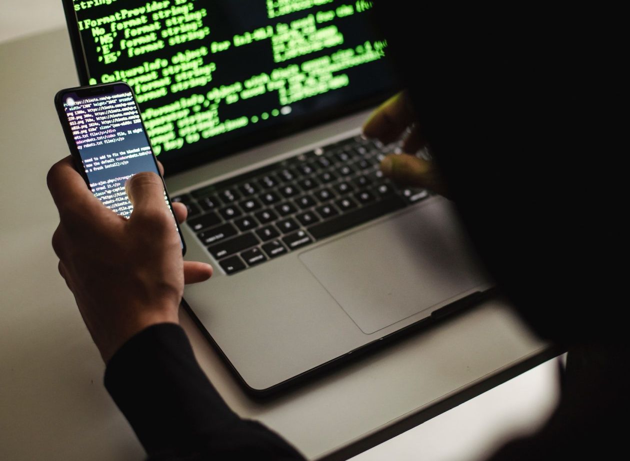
The Euclidean distance from the spacebar key at (355, 218) to the shift key at (233, 245) measures 10.6cm.
In reality, the smartphone at (108, 142) is 5.8cm wide.
The real-world length of the smartphone at (108, 142) comes to approximately 14.3cm.
